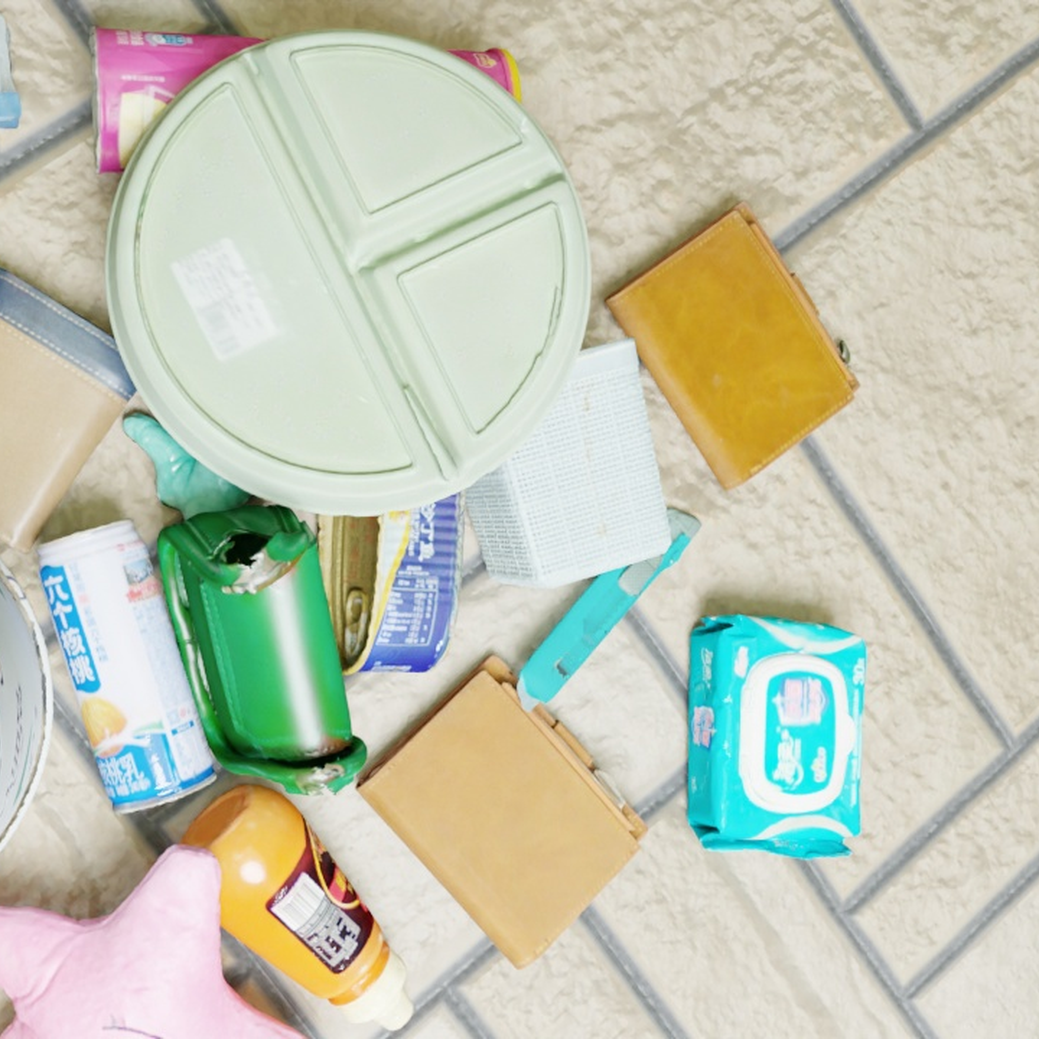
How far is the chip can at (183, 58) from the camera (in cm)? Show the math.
Edges: (95, 98), (520, 98)
Physical size across the view ≈ 21.5 cm
Size in the image = 520 - 95 = 425 px
Focal length ≈ 1320 px
Depth = focal length × physical size / size in the image = 1320 × 21.5 / 425 = 66.8 cm
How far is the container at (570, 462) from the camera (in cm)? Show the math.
Edges: (583, 350), (626, 566)
Physical size across the view ≈ 11.4 cm
Size in the image = √((626 - 583)² + (566 - 350)²) = 220 px
Depth = focal length × physical size / size in the image = 1320 × 11.4 / 220 = 68.4 cm
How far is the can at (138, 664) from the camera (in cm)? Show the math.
Edges: (84, 530), (168, 802)
Physical size across the view ≈ 13.8 cm
Size in the image = √((168 - 84)² + (802 - 530)²) = 285 px
Depth = focal length × physical size / size in the image = 1320 × 13.8 / 285 = 63.9 cm
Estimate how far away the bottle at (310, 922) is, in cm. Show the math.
Edges: (223, 794), (394, 1029)
Physical size across the view ≈ 14.5 cm
Size in the image = √((394 - 223)² + (1029 - 794)²) = 291 px
Depth = focal length × physical size / size in the image = 1320 × 14.5 / 291 = 65.8 cm
